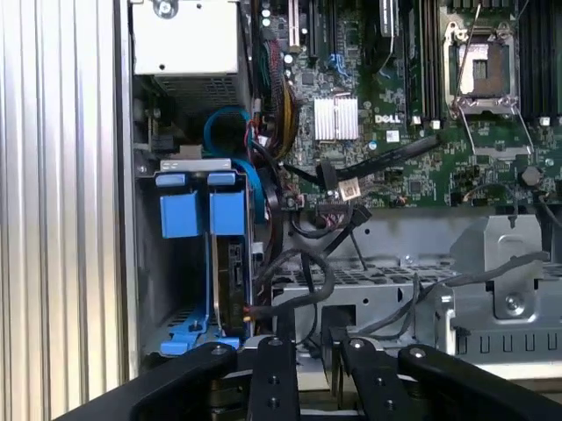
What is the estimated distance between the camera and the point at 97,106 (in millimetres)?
365

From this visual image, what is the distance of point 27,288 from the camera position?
359 millimetres

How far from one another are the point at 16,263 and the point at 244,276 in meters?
0.286

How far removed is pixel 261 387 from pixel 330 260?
11.31 inches

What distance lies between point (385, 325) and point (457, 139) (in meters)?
0.215

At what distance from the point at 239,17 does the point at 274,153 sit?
4.30 inches

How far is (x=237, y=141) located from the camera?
0.302 meters

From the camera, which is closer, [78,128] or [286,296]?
[286,296]

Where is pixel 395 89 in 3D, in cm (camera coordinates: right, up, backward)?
(11.7, 12.8, -35.5)

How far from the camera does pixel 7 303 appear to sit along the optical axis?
1.185ft

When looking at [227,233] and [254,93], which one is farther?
[254,93]

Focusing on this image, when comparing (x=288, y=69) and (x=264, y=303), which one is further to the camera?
(x=288, y=69)

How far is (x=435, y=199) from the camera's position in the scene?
360mm

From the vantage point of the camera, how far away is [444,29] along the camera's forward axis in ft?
1.169

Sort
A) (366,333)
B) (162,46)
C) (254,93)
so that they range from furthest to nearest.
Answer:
(254,93)
(366,333)
(162,46)

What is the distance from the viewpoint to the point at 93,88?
365mm

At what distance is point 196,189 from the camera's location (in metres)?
0.227

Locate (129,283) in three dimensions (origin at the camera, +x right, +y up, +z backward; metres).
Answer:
(-0.089, -0.041, -0.203)

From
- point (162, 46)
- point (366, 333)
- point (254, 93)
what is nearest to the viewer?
point (162, 46)

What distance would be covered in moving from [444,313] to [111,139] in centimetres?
34.9

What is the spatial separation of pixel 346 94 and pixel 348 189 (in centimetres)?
9.6

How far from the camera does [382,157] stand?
34.8 cm

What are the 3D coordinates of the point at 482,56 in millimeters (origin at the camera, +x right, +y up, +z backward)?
(208, 164, -356)
